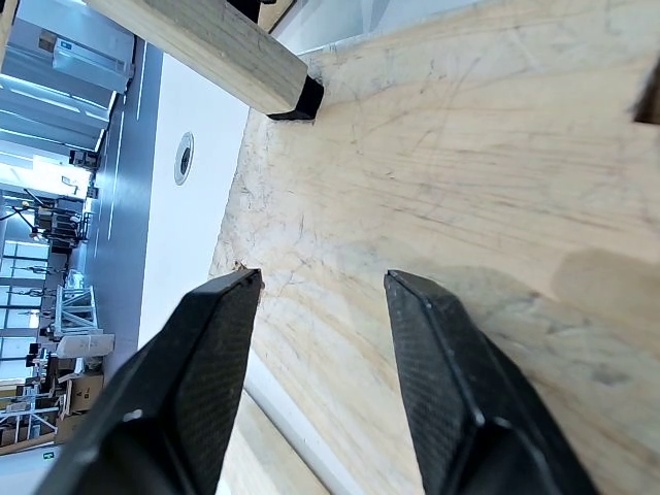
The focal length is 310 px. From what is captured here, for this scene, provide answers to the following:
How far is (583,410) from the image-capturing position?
74 mm

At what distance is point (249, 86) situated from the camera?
140mm

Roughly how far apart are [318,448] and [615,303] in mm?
116

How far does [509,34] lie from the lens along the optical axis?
93 millimetres

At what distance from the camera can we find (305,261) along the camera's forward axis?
0.497 ft

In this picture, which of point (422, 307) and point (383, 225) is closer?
point (422, 307)

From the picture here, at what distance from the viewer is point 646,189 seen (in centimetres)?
7.0

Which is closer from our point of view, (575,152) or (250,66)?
(575,152)

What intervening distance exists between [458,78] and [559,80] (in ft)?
0.097

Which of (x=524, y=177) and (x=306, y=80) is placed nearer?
(x=524, y=177)

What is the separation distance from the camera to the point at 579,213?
0.078 m

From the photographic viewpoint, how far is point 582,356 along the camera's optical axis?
0.075 meters

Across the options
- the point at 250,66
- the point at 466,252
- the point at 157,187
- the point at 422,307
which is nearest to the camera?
the point at 422,307

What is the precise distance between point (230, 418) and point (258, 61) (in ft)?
0.453

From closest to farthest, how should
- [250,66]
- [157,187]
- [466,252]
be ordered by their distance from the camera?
1. [466,252]
2. [250,66]
3. [157,187]

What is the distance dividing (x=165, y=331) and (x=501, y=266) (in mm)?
87

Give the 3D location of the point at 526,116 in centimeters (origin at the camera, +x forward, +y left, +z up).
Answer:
(8.8, -5.6, 4.2)

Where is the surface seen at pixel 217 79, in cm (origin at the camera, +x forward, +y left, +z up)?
(14.5, 5.2, 8.5)

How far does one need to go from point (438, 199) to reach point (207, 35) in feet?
0.370

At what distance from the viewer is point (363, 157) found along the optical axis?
0.129 m

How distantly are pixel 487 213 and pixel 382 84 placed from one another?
7.1cm

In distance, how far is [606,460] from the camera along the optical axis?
70 mm

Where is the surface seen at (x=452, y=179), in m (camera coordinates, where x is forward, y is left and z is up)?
(0.101, -0.040, 0.027)
